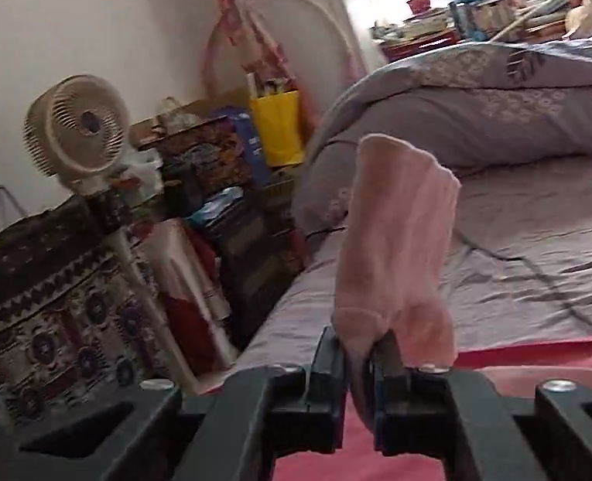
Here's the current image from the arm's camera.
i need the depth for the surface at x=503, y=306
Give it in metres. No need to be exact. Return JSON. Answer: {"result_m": 0.6}
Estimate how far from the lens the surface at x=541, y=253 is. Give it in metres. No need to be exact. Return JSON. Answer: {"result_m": 0.6}
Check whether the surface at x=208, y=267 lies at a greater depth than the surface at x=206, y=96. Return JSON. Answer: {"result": false}
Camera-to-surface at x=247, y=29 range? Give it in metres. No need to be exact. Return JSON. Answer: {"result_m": 2.5}
